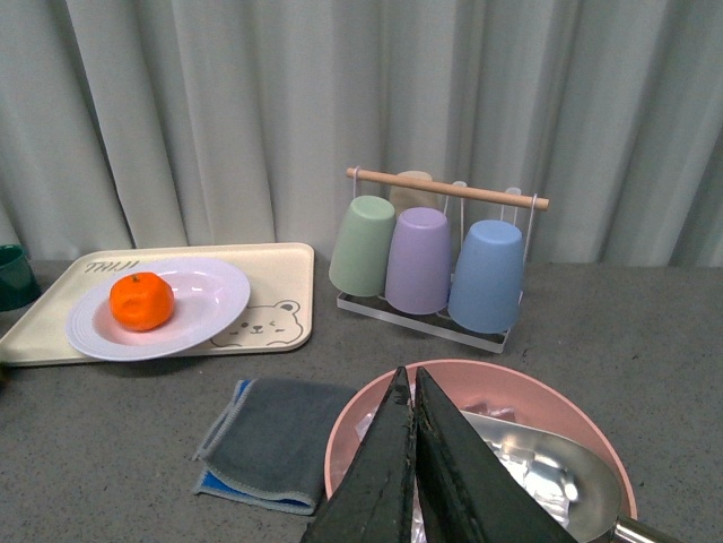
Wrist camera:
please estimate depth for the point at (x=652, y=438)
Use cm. 43.9 centimeters
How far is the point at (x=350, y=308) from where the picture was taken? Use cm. 62.0 centimeters
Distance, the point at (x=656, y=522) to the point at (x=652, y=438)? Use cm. 9.4 centimeters
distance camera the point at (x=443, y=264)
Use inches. 19.7 inches
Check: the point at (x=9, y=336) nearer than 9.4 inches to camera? No
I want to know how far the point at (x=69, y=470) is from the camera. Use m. 0.410 meters
